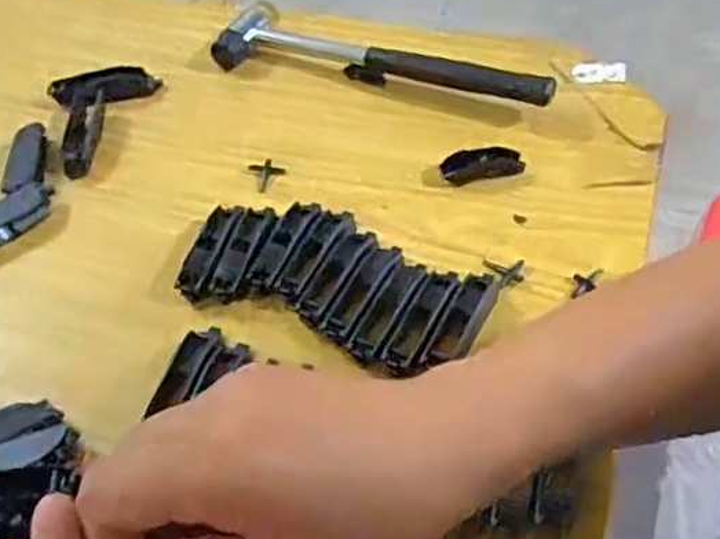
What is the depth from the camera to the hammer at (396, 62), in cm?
54.8
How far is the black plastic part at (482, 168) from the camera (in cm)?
48.7
